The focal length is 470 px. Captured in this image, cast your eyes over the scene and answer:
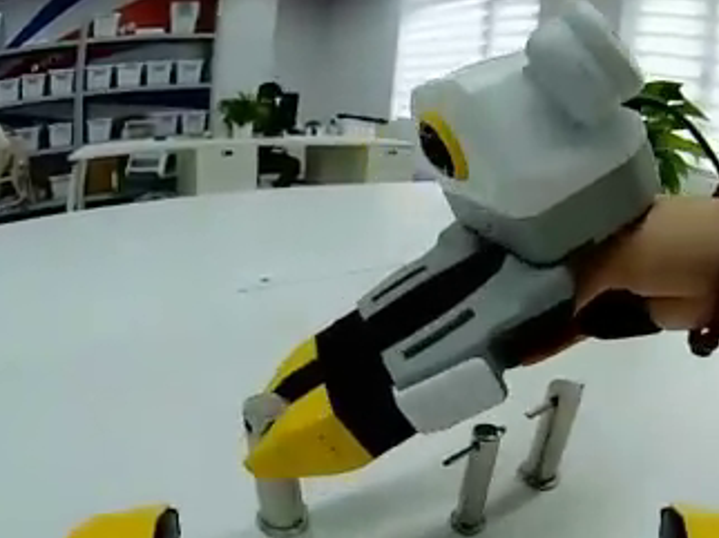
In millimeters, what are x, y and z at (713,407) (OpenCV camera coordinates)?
(298, 113, 304)

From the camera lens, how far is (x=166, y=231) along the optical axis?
75.3cm

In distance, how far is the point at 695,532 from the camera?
7.0 cm

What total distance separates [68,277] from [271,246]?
0.960ft

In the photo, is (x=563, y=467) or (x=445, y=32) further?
(x=445, y=32)

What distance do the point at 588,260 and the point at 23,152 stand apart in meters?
4.763

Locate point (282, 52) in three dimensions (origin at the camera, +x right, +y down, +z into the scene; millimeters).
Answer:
(-981, -2635, 5265)

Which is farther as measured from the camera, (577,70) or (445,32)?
(445,32)

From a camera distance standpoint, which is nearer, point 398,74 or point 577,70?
point 577,70

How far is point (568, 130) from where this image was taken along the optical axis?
0.128 metres

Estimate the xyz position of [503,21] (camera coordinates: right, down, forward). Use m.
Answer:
(1.040, -1.924, 3.131)

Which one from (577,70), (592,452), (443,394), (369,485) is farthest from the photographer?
(592,452)

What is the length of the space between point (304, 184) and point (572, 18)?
438.2 centimetres

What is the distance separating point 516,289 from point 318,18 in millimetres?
6160

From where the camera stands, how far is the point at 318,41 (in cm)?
546.0

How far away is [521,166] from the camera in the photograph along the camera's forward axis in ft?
0.426

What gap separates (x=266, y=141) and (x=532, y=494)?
3.252 metres

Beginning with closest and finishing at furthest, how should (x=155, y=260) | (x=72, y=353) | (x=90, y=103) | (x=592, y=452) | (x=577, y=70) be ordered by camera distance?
(x=577, y=70) → (x=592, y=452) → (x=72, y=353) → (x=155, y=260) → (x=90, y=103)

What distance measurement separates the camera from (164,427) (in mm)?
278

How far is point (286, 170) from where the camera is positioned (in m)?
4.371

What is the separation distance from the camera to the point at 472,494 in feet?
0.661

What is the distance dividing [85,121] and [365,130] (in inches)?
123.45

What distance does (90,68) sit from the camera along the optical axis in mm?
4240
